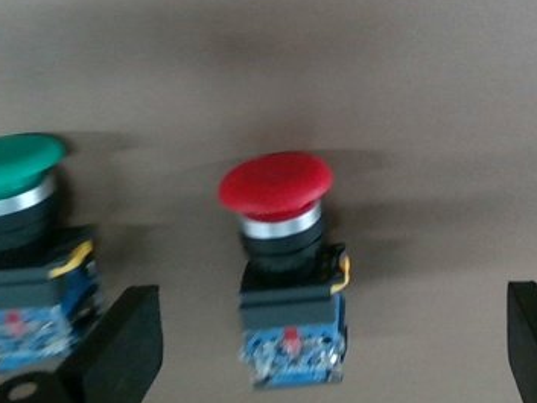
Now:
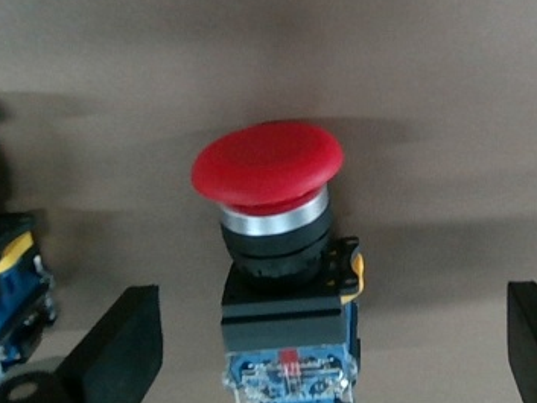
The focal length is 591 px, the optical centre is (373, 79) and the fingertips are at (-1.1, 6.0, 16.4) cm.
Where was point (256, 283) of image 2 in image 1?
[266, 276]
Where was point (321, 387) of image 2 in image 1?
[316, 360]
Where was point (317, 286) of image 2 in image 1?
[313, 279]
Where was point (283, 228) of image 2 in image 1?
[287, 233]
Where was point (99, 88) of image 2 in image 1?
[145, 128]
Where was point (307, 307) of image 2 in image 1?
[305, 294]
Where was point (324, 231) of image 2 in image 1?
[318, 236]
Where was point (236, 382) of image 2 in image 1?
[250, 357]
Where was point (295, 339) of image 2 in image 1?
[297, 320]
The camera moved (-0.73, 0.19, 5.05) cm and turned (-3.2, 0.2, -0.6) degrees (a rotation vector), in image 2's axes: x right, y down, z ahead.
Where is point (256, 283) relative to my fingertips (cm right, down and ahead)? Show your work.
Match in image 1: (266, 276)
Lens distortion: small
Without the rotation = (266, 276) rotated by (3.2, -0.2, 0.6) degrees = (264, 239)
Shift in y = 239 - 283 = -44 px
Pixels from centre = 239 - 79 = 160 px
Depth = (focal length * move down - pixels from centre * move ahead) / shift = (591 * 0.19 - 160 * 5.05) / (-44) = (112.29 - 808) / (-44) = -695.71 / (-44) = 15.8 cm
Right of the camera = (x - centre x) * depth / focal length = (256 - 373) * 15.8 / 591 = -3.1 cm
Down from the camera = (y - centre y) * depth / focal length = (283 - 79) * 15.8 / 591 = 5.5 cm
From the fingertips = (right, down, depth) - fingertips = (-3.1, 5.5, 15.8) - (-1.1, 6.0, 16.4) = (-2.0, -0.5, -0.6) cm
Is that point where the fingertips would close? maybe
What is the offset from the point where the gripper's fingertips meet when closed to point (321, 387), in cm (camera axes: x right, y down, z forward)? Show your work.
Match in image 1: (316, 360)
Lens distortion: small
Without the rotation = (316, 360) rotated by (3.2, -0.2, 0.6) degrees = (313, 320)
Shift in y = 320 - 387 = -67 px
Pixels from centre = 320 - 79 = 241 px
Depth = (focal length * move down - pixels from centre * move ahead) / shift = (591 * 0.19 - 241 * 5.05) / (-67) = (112.29 - 1217.05) / (-67) = -1104.76 / (-67) = 16.5 cm
Right of the camera = (x - centre x) * depth / focal length = (321 - 373) * 16.5 / 591 = -1.5 cm
Down from the camera = (y - centre y) * depth / focal length = (387 - 79) * 16.5 / 591 = 8.6 cm
From the fingertips = (right, down, depth) - fingertips = (-1.5, 8.6, 16.5) - (-1.1, 6.0, 16.4) = (-0.4, 2.6, 0.1) cm
Is that point where the fingertips would close? no
